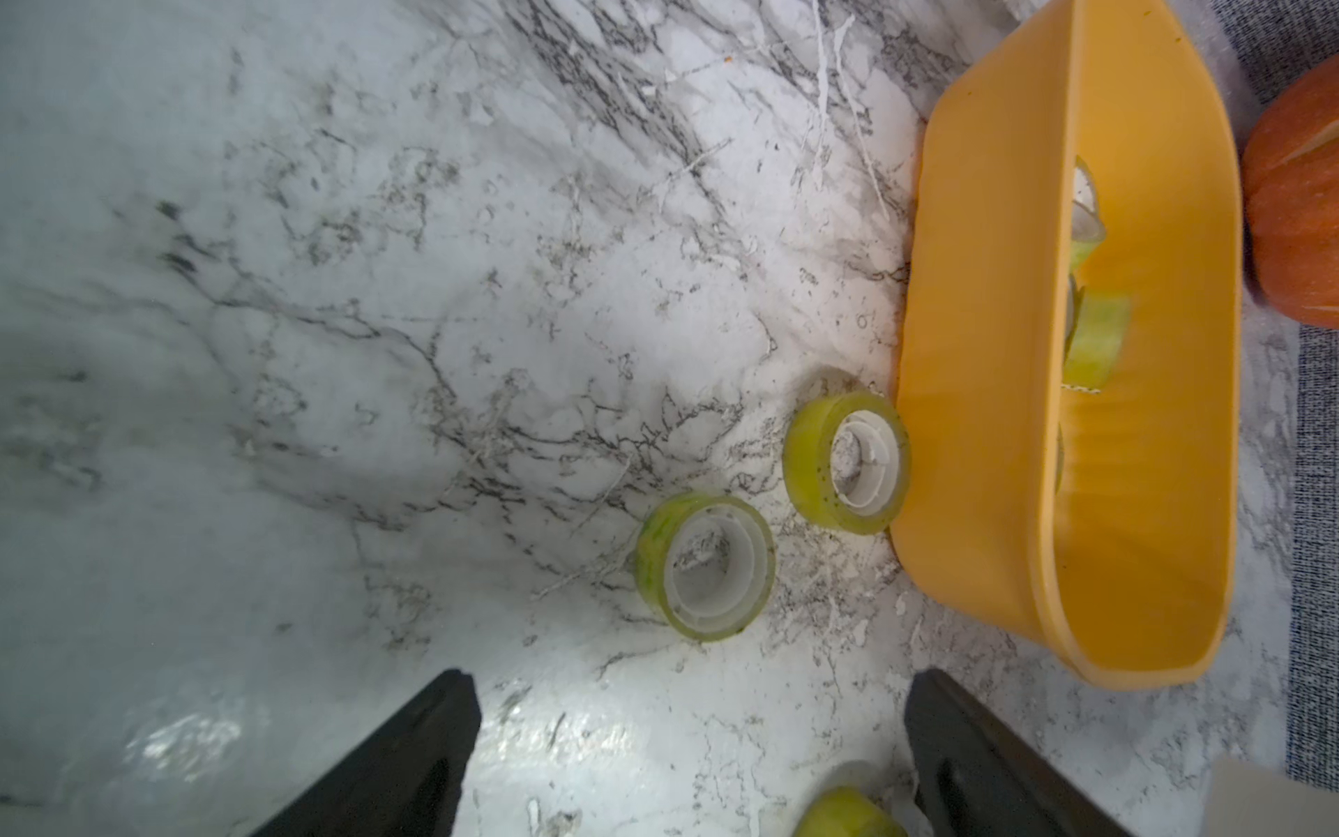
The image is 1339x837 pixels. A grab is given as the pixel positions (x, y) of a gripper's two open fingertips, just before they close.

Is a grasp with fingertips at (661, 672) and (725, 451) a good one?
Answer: Yes

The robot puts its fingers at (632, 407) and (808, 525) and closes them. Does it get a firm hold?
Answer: No

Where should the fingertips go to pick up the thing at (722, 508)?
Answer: [[658, 663], [731, 461]]

